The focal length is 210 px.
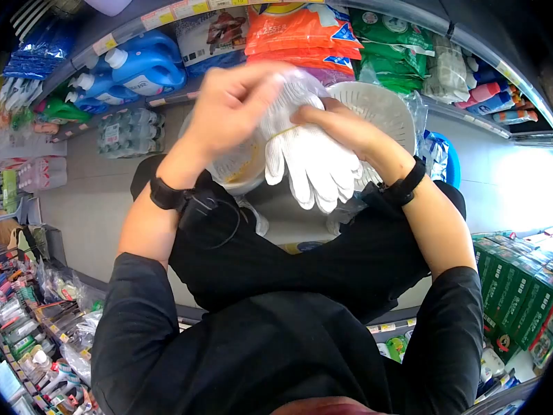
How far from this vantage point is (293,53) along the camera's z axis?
1.501 feet

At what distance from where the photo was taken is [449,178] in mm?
614

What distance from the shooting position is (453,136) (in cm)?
109.5

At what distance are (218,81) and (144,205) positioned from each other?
0.20 m

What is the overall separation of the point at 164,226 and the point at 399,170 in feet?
1.11

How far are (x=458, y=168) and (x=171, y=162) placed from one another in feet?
3.08

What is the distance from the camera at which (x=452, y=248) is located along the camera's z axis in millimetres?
229

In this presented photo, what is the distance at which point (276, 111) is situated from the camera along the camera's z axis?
0.29 meters

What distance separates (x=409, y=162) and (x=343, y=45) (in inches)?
14.47

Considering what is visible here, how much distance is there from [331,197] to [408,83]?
58.1 cm

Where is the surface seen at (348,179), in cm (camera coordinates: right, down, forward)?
(10.6, -4.1, 29.8)

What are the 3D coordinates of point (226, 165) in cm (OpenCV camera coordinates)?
(-15.9, -13.4, 66.0)

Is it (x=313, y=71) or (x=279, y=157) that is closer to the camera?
(x=279, y=157)

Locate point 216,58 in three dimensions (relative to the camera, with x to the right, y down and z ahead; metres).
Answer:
(-0.190, -0.488, 0.548)

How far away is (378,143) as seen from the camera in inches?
9.89

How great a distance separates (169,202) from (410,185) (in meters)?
0.33

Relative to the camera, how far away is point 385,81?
53.2cm

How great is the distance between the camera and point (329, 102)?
0.29 meters

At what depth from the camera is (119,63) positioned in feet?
1.15
